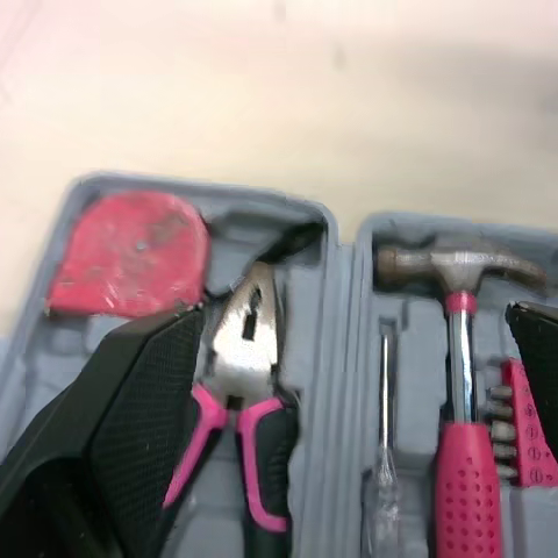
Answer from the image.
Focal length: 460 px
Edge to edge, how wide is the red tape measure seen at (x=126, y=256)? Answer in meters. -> Approx. 0.060 m.
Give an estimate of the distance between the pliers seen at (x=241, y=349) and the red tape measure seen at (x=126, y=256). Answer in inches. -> Approx. 2.5 in.
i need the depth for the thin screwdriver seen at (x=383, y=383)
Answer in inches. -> Approx. 6.9 in.
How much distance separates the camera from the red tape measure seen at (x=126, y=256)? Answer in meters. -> Approx. 0.189 m.
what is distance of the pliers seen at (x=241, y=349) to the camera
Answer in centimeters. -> Approx. 17.6 cm.
